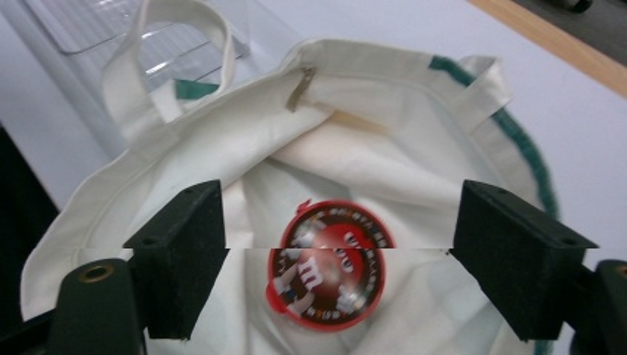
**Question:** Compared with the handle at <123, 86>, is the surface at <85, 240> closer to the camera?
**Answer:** No.

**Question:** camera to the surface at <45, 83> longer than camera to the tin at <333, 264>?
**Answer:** Yes.

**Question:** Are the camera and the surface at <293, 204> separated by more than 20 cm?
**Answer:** Yes.

